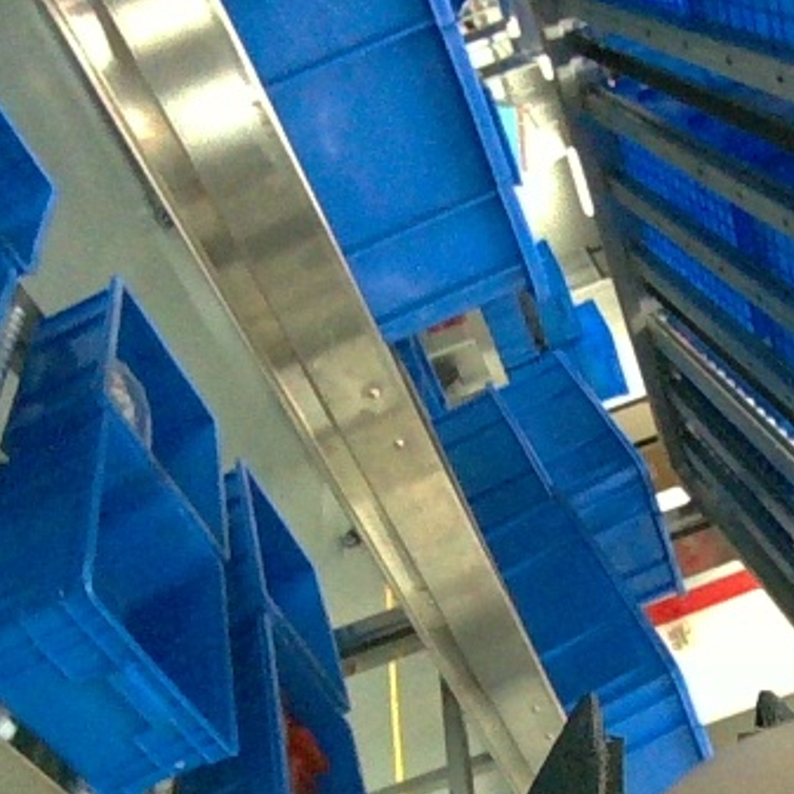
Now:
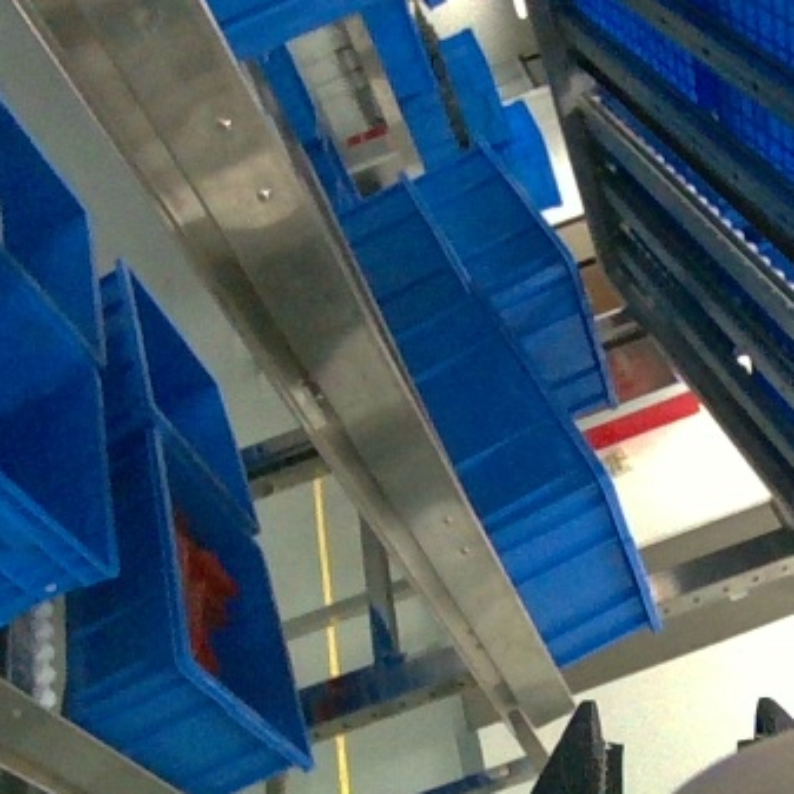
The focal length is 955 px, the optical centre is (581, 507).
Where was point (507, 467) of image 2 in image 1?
[587, 659]
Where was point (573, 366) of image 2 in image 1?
[644, 558]
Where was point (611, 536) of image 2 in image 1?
[682, 723]
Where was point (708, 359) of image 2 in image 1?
[769, 550]
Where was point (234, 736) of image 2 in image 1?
out of view
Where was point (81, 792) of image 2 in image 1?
out of view
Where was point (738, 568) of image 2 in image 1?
out of view
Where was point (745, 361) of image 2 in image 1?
out of view
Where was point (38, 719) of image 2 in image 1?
out of view
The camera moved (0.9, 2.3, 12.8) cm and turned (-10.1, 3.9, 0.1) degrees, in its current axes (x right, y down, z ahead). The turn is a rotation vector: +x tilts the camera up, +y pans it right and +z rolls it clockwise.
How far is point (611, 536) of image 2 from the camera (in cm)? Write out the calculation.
Same point in image 1: (682, 723)
Lens distortion: small
Without the rotation = (682, 723) rotated by (10.1, -3.9, -0.1) degrees = (615, 550)
Disparity in y = 550 - 536 = 14 px
Pixels from centre = 550 - 507 = 43 px
Depth = (focal length * move down - pixels from centre * move ahead) / disparity = (955 * 2.3 - 43 * 12.8) / 14 = (2196.5 - 550.4) / 14 = 1646.1 / 14 = 117.6 cm
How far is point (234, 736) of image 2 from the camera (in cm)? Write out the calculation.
Same point in image 1: out of view, so can't triangulate
Estimated depth ≈ 128.9 cm
